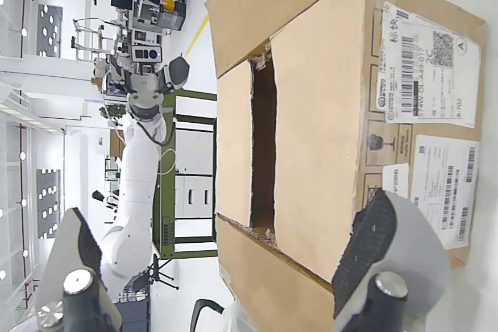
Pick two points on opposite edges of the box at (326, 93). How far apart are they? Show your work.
True size: about 32.9 cm
Endpoints: (218, 93), (482, 93)
Size in pixels = 482 - 218 = 264 px
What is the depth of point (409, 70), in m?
0.20
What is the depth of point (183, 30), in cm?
371.9
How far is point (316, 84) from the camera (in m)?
0.23
